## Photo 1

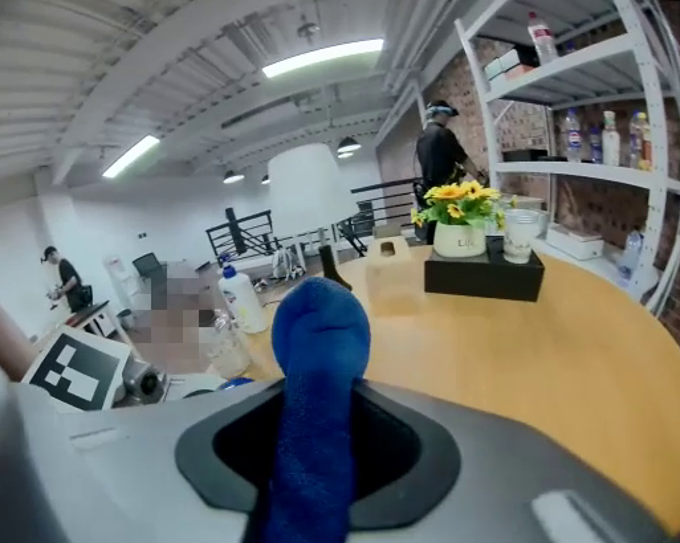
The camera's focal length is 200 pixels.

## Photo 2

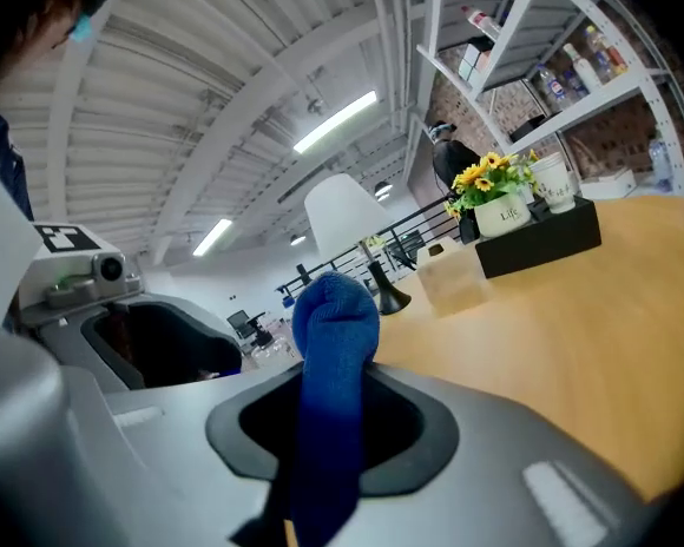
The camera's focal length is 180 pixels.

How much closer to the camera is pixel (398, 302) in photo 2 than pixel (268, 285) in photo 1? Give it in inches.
82.6 inches
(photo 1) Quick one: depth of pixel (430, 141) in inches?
58.0 inches
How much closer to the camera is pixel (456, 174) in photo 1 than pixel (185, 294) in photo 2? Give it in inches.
64.1 inches
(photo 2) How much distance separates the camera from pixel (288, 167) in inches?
121.3 inches
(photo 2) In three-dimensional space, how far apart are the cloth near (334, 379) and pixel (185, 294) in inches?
182.4 inches
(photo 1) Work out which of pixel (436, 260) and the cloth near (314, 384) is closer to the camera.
The cloth near (314, 384)
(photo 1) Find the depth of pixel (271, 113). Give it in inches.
115.4 inches
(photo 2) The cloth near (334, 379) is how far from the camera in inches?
3.0 inches
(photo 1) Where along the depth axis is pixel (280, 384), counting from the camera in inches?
3.4 inches
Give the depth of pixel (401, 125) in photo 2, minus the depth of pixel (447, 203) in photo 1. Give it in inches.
96.2 inches
